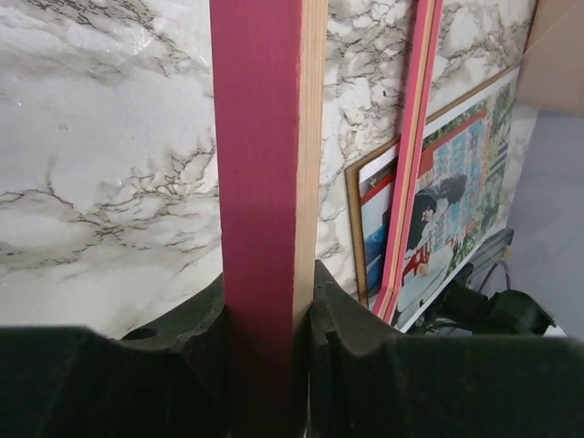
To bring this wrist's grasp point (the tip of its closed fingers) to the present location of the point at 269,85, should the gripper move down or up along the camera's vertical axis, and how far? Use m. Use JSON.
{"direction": "up", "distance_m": 0.045}

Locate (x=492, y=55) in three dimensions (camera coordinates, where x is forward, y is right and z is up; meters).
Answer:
(0.469, 0.262, 0.223)

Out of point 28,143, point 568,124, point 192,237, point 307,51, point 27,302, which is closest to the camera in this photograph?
point 307,51

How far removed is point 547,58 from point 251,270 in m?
0.63

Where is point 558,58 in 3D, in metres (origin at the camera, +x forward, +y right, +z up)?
(0.505, 0.377, 0.235)

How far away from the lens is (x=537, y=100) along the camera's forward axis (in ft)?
1.77

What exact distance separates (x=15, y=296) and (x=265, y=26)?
0.644ft

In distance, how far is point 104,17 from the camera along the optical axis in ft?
0.56

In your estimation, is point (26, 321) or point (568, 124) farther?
point (568, 124)

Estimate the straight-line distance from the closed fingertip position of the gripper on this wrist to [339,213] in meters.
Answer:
0.21

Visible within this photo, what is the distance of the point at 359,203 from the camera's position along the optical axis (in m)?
0.35

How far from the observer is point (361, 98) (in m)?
0.32

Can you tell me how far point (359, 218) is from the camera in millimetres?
365

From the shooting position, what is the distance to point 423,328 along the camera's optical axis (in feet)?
1.93

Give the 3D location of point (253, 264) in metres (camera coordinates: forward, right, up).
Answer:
(0.081, -0.009, -0.009)

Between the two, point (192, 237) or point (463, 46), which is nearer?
point (192, 237)

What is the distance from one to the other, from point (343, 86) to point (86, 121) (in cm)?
19.9

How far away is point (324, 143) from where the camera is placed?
30.4 cm

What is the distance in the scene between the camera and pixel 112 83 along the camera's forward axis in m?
0.18

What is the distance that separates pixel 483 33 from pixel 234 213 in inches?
19.29

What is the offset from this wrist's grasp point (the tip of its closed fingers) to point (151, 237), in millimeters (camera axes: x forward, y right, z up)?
(75, -83, 10)

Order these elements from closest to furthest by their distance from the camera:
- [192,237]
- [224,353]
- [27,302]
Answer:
[224,353], [27,302], [192,237]

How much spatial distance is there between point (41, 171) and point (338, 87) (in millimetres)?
220

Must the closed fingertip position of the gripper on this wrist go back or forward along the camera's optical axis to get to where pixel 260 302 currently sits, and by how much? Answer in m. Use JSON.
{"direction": "back", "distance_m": 0.066}

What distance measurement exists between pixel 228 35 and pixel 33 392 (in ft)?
0.21

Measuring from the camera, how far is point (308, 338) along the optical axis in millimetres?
92
